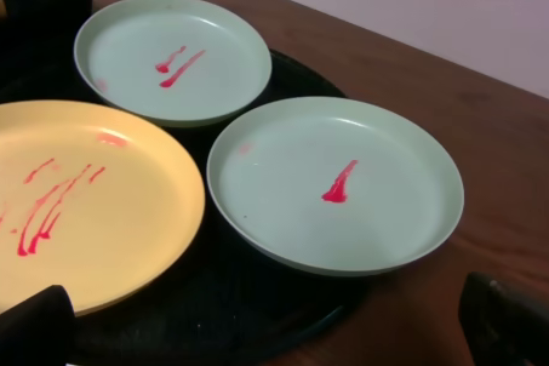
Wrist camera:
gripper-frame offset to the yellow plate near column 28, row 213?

Left: 14.6 cm / down: 6.0 cm / forward: 14.3 cm

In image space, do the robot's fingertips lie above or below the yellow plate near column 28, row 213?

Below

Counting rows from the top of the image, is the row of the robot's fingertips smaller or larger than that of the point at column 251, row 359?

Smaller

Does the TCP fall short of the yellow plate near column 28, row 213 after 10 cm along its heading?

Yes

